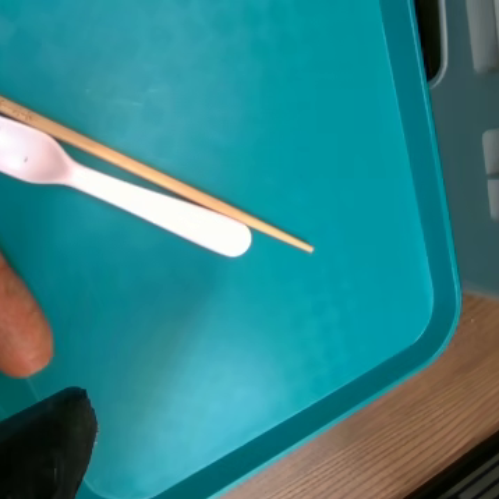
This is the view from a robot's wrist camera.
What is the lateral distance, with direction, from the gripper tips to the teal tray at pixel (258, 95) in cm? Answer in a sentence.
The left/right gap between the gripper fingers and the teal tray at pixel (258, 95) measures 3.1 cm left.
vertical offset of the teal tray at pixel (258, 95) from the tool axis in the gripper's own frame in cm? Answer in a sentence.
The gripper-frame vertical offset from the gripper line to the teal tray at pixel (258, 95) comes out to 3.8 cm up.
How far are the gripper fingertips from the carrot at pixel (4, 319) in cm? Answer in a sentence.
The gap from the gripper tips to the carrot at pixel (4, 319) is around 17.7 cm.
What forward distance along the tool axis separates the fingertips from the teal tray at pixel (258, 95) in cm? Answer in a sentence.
Depth-wise, along the approach, the teal tray at pixel (258, 95) lies in front of the fingers by 20.9 cm.
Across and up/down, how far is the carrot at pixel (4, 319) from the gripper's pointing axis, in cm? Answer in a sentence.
To center the carrot at pixel (4, 319) on the tool axis, the gripper moves 13.9 cm left and 4.6 cm down.
